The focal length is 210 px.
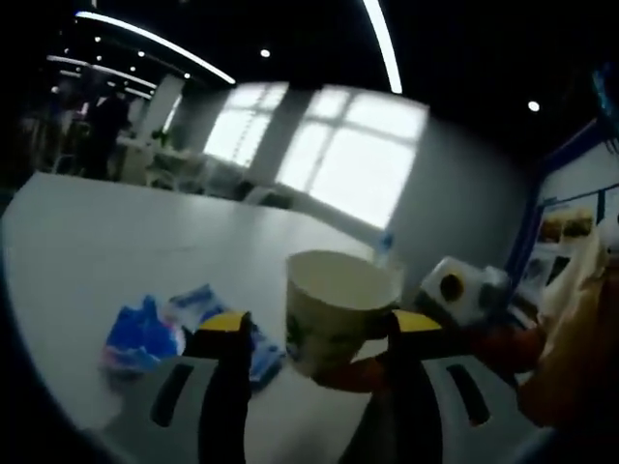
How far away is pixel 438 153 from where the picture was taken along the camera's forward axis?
201.9 centimetres

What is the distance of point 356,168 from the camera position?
2470 mm

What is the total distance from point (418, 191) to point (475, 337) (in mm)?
2292

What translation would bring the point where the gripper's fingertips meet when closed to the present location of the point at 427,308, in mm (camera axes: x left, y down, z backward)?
(-116, 35, -55)

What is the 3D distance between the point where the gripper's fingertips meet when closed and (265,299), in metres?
0.39

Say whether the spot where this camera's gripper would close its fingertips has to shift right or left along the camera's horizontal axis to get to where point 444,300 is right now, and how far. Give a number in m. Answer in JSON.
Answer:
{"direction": "right", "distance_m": 0.122}

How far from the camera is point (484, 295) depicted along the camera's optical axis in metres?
0.13

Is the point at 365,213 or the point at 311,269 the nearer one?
the point at 311,269

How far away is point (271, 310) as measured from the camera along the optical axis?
43.1 centimetres

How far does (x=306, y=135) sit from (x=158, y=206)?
8.269 feet

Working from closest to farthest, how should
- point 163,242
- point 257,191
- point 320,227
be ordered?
point 163,242 < point 257,191 < point 320,227

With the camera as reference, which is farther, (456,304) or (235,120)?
(235,120)

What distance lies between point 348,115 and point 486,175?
77.54 inches

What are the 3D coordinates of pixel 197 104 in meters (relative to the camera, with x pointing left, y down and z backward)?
(3.293, -3.334, -4.185)

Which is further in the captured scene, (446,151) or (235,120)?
(235,120)

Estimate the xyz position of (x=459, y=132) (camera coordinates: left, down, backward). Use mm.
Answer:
(-1741, -1149, -1882)

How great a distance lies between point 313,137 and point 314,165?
437mm

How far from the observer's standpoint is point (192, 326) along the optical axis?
0.27 metres

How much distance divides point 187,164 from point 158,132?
104.4cm

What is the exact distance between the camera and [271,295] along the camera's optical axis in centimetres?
49.2

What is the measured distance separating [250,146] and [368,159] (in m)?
2.04

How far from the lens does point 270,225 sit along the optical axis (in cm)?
115.2

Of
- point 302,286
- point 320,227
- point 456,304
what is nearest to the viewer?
point 302,286

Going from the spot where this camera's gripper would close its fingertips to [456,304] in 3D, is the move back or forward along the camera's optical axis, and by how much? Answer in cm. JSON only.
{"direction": "forward", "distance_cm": 1.9}

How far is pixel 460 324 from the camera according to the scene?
0.14 m

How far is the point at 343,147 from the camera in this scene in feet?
8.35

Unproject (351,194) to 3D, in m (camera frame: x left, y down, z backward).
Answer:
(-0.413, -0.391, -2.487)
